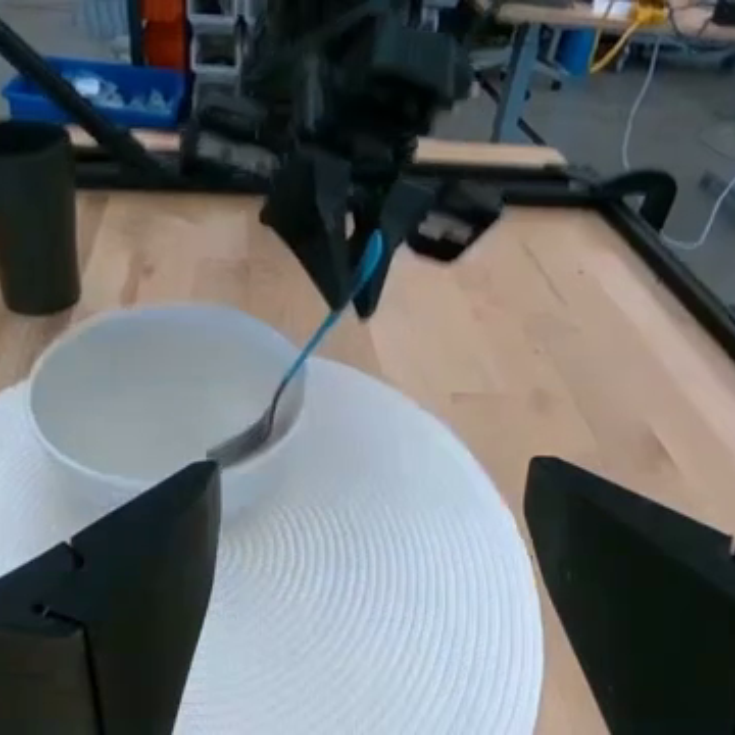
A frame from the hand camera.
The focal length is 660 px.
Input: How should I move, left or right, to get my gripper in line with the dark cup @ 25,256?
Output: Left.
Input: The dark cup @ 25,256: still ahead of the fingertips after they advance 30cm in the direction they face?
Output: Yes.
